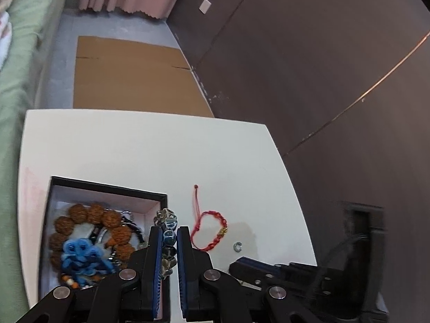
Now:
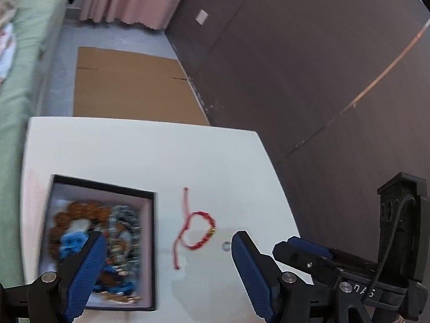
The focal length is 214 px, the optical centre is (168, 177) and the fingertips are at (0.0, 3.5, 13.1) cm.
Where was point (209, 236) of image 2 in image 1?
[221, 237]
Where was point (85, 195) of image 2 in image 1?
[88, 198]
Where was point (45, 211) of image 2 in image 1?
[44, 216]
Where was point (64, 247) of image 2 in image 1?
[66, 255]
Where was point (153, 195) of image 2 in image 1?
[163, 197]
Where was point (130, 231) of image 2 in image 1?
[138, 235]
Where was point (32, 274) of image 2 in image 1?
[33, 283]
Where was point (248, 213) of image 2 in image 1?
[259, 211]
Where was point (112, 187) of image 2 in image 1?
[117, 189]
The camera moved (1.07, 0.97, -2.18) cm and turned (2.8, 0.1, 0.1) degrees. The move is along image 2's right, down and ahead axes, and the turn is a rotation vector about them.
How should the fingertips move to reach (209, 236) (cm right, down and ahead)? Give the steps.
In image 1: (221, 237)
Lens distortion: too large to triangulate
Depth by eye ≈ 28.5 cm
Right of the camera ≈ 5.8 cm
Down from the camera ≈ 8.1 cm
Offset = (right, down, depth) - fingertips = (5.8, 8.1, 28.5) - (0.0, 3.5, 13.1) = (5.8, 4.6, 15.4) cm
Between the fingers? no
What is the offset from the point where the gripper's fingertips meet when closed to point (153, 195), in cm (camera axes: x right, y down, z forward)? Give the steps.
In image 1: (163, 197)
Lens distortion: small
With the camera's turn undone = (163, 197) rotated by (-2.8, -0.1, -0.1) degrees = (163, 208)
Shift in y = 208 - 195 = 13 px
Pixels from centre = 208 - 177 = 31 px
Depth = (focal length × move down - pixels from centre × move ahead) / shift = (214 × 0.97 - 31 × (-2.18)) / 13 = (207.58 - (-67.58)) / 13 = 275.16 / 13 = 21.2 cm
Right of the camera = (x - centre x) × depth / focal length = (153 - 168) × 21.2 / 214 = -1.5 cm
Down from the camera = (y - centre y) × depth / focal length = (195 - 177) × 21.2 / 214 = 1.8 cm
Offset = (right, down, depth) - fingertips = (-1.5, 1.8, 21.2) - (0.0, 3.5, 13.1) = (-1.5, -1.7, 8.1) cm
Between the fingers? no
